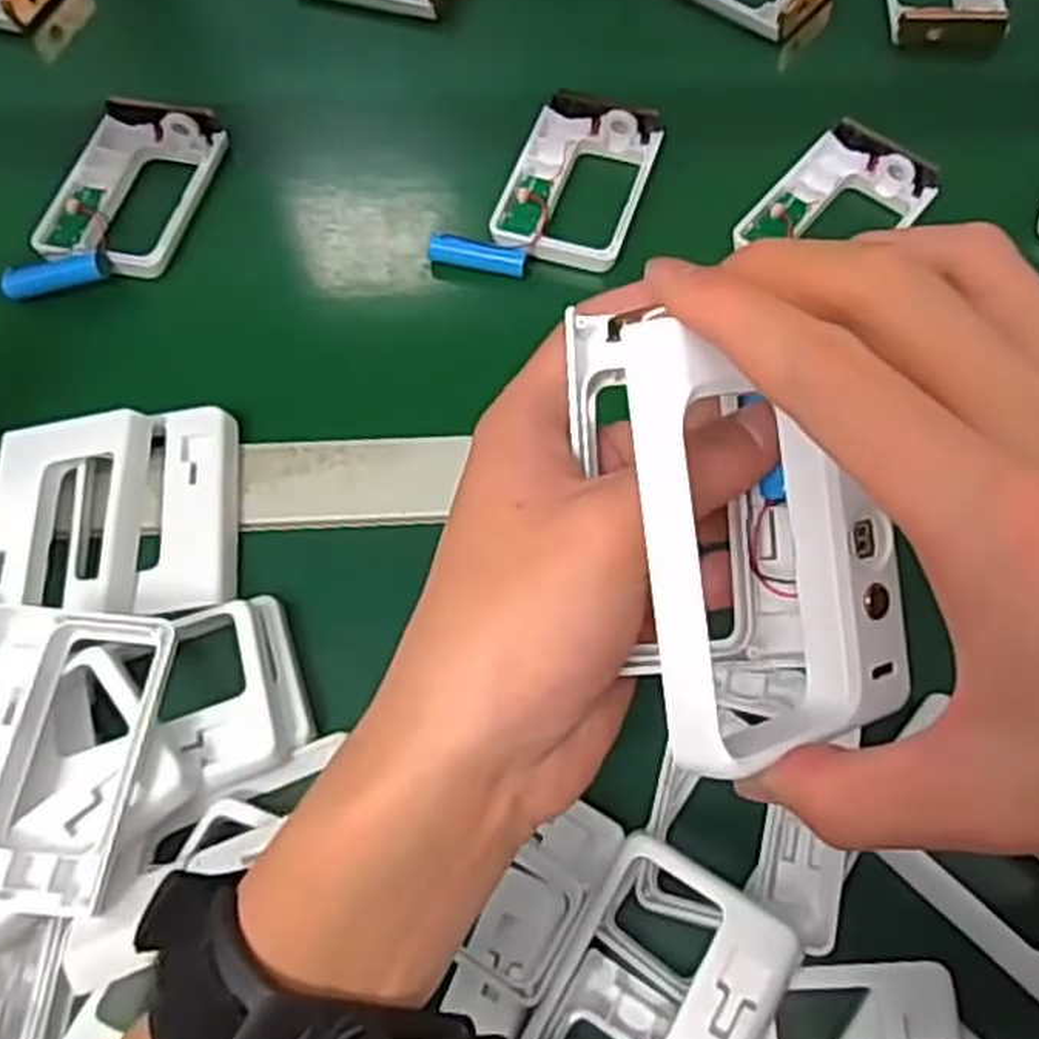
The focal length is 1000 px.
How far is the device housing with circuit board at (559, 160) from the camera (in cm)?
52.1
